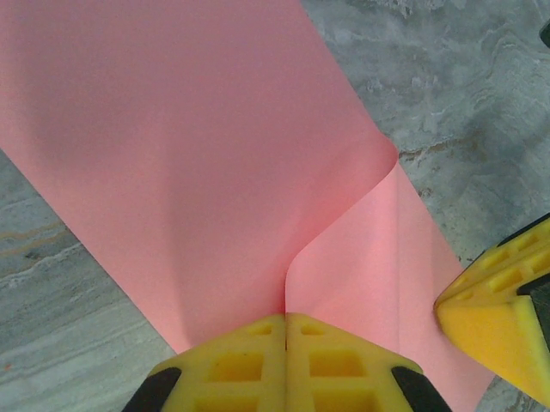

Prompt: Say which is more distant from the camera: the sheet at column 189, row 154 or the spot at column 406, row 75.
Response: spot at column 406, row 75

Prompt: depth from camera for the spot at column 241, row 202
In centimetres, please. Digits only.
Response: 10.0

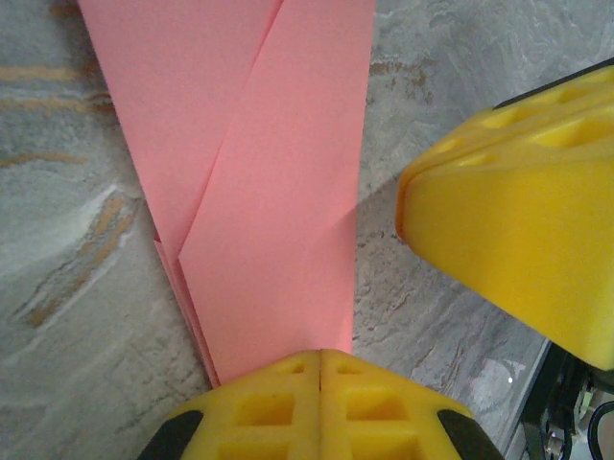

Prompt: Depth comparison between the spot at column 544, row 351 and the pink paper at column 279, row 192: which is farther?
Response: spot at column 544, row 351

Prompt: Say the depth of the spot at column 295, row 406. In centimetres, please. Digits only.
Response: 6.5

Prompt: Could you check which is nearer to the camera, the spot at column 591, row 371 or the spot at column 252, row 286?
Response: spot at column 252, row 286

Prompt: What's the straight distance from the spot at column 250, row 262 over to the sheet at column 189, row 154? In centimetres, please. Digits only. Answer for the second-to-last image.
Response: 3.6

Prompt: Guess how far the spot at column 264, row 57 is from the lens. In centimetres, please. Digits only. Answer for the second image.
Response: 7.5

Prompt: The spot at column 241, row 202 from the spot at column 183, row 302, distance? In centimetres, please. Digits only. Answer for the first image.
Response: 3.2

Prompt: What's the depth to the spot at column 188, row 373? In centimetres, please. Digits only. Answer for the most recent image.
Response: 7.3

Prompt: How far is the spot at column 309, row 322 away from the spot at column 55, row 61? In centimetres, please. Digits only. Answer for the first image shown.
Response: 9.1

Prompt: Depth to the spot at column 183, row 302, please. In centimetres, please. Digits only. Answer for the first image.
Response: 9.1

